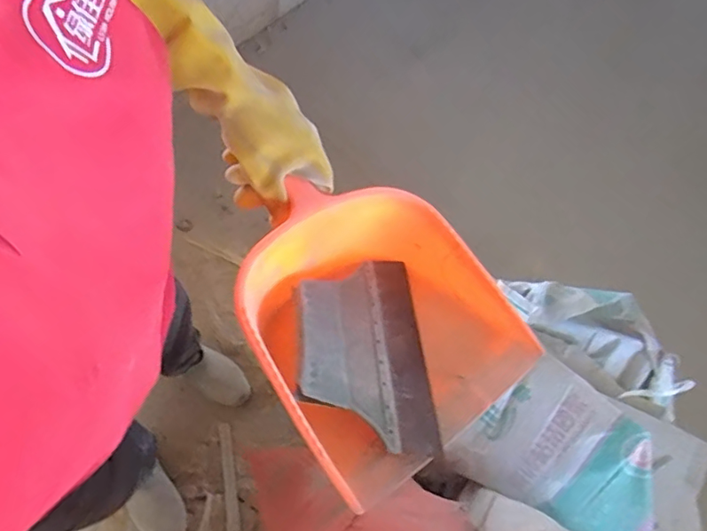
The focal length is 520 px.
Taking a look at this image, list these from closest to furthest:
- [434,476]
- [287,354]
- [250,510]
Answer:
[287,354] < [434,476] < [250,510]

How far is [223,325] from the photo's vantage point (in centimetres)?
123.6

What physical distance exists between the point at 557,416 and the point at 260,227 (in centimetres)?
88.8

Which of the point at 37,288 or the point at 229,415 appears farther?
the point at 229,415

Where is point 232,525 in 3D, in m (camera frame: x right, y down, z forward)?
(-0.248, 0.532, 1.074)

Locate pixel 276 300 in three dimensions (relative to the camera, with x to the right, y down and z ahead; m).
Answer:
(-0.074, 0.034, 0.504)

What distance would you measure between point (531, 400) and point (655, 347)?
295 mm

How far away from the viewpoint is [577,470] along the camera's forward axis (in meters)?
0.807

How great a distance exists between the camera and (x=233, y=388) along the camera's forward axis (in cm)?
116.2

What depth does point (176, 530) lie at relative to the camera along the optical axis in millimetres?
1021

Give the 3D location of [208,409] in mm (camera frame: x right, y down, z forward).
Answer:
(-325, 324, 1177)

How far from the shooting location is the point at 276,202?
0.480 m

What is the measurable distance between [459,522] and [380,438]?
35.7 cm

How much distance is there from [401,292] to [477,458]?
1.387 ft

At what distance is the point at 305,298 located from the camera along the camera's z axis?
1.593 feet

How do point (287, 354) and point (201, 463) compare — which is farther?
point (201, 463)

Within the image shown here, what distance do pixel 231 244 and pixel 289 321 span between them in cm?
89.7

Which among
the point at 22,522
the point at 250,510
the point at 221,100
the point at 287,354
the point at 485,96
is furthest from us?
the point at 485,96

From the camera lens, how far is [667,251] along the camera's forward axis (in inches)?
55.83

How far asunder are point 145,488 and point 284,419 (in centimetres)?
30.5

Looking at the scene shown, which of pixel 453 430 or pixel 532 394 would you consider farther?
pixel 532 394

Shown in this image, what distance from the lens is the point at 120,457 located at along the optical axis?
0.702 m

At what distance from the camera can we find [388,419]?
1.408 ft
